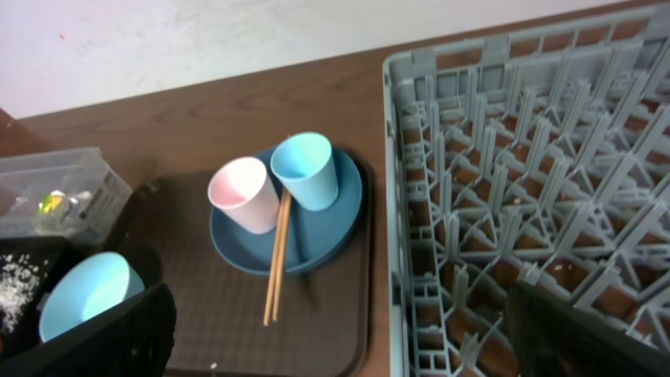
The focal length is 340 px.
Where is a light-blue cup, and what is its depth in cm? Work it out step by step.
Position in the image: (300, 161)
Opposite edges: (287, 140), (335, 199)
Span in the image = √((335 − 287)² + (199 − 140)²) = 76 px
True span ≈ 9.9 cm
Depth = focal length × true span / span in the image = 340 × 9.9 / 76 = 44.3 cm
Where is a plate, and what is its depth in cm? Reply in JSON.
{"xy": [319, 229], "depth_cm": 44.1}
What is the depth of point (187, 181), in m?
0.568
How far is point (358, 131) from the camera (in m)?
0.540
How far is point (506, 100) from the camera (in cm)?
47.0
